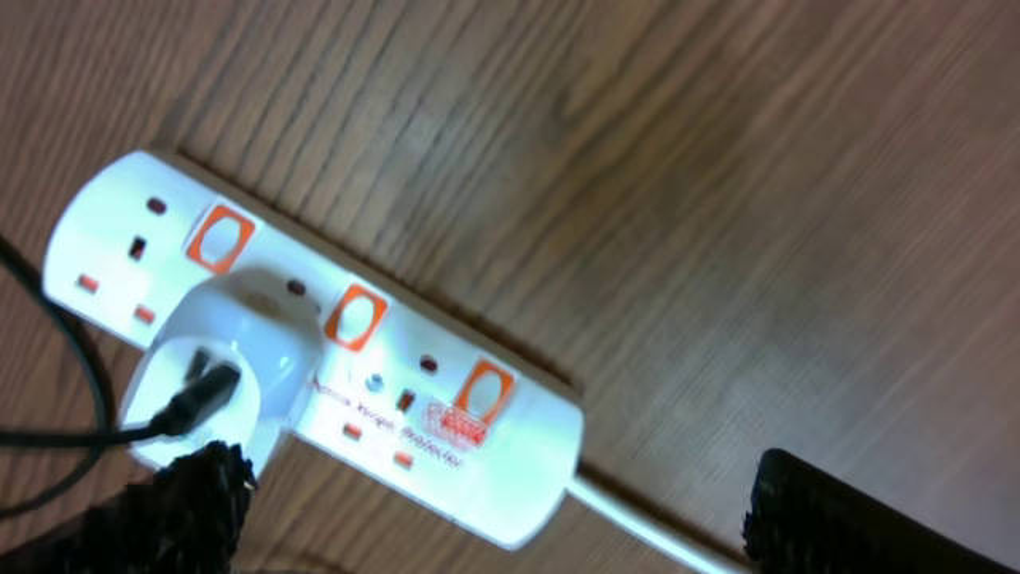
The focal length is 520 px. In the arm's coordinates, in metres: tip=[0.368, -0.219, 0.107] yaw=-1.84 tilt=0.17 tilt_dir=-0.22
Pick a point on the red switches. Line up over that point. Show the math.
Red switches: pixel (354, 314)
Where the gripper would land: (509, 298)
Gap right in the picture: about -0.055 m
Gap up in the picture: about -0.001 m
Picture right, in the arm's axes = (cos(yaw), sin(yaw)) = (cos(-1.84), sin(-1.84)) = (-0.266, -0.964)
Picture up, in the arm's axes = (-sin(yaw), cos(yaw)) = (0.964, -0.266)
Move = gap right * picture right + gap up * picture up = -0.055 * (-0.266, -0.964) + (-0.001) * (0.964, -0.266) = (0.014, 0.053) m
Target = tip + move = (0.368, -0.219) + (0.014, 0.053) = (0.382, -0.166) m
Distance to move = sqrt(0.014^2 + 0.053^2) = 0.055 m
Lined up to begin with (within 0.02 m)? 0.055 >= 0.02, so no
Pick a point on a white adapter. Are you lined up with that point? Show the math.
White adapter: pixel (274, 343)
Where the gripper would land: (509, 298)
Gap right in the picture: about -0.070 m
Gap up in the picture: about 0.000 m
Picture right, in the arm's axes = (cos(yaw), sin(yaw)) = (cos(-1.84), sin(-1.84)) = (-0.266, -0.964)
Picture up, in the arm's axes = (-sin(yaw), cos(yaw)) = (0.964, -0.266)
Move = gap right * picture right + gap up * picture up = -0.070 * (-0.266, -0.964) + 0.000 * (0.964, -0.266) = (0.019, 0.067) m
Target = tip + move = (0.368, -0.219) + (0.019, 0.067) = (0.387, -0.152) m
Distance to move = sqrt(0.019^2 + 0.067^2) = 0.070 m
Lined up (within 0.02 m)? 0.070 >= 0.02, so no
